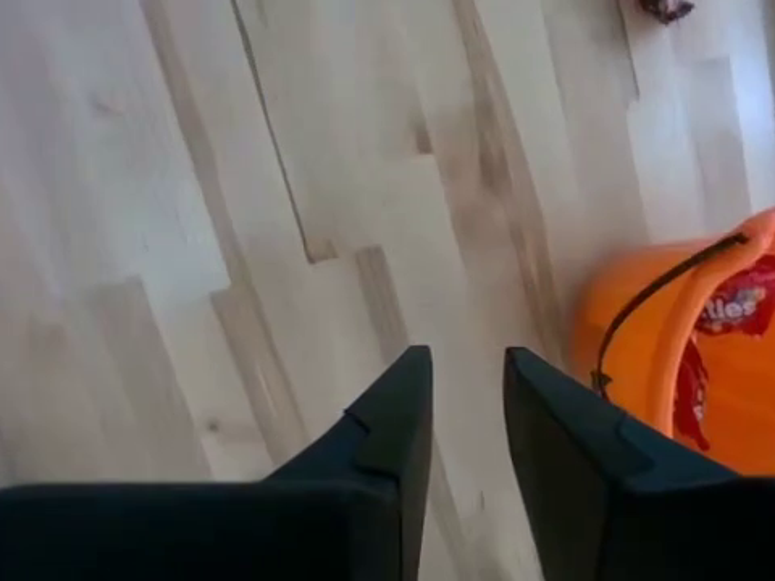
To bring the red packet located at (740,309) and the gripper together by moving only the gripper, which way should it go in the camera view: right or left?
=> right
Cutting the print down the middle and keeping only the left piece, would you still have most of the red packet located at (740,309)?
=> no
